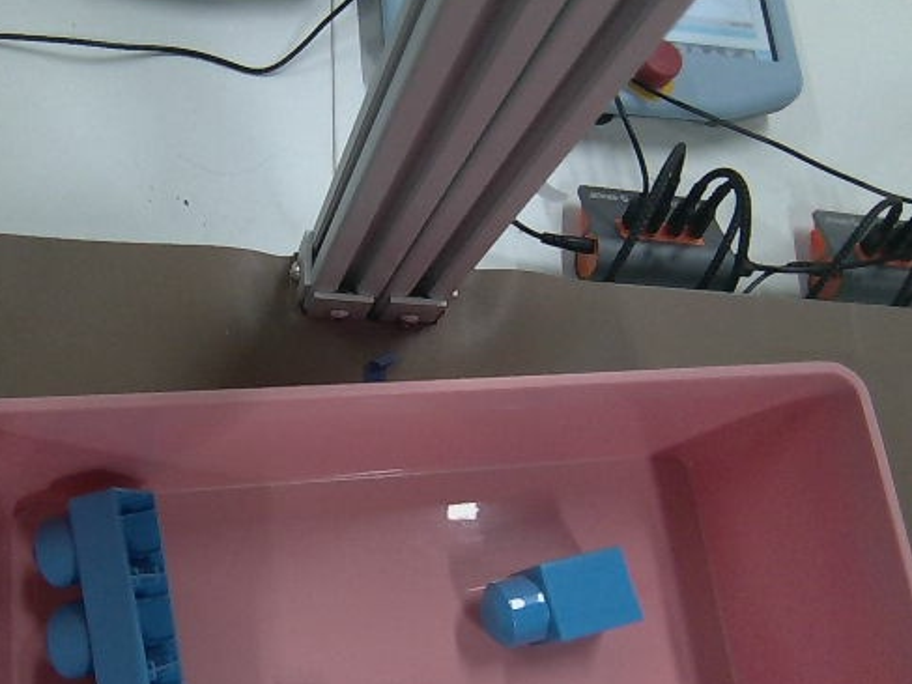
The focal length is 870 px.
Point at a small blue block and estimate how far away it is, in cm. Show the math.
Location: (572, 597)
Opposite edges: (482, 620), (631, 583)
Span in the image = √((631 - 482)² + (620 - 583)²) = 154 px
Physical span ≈ 6.2 cm
Depth = focal length · physical span / span in the image = 870 · 6.2 / 154 = 35.0 cm
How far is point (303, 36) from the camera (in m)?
0.57
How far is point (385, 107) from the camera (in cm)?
25.7
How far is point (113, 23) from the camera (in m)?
0.54
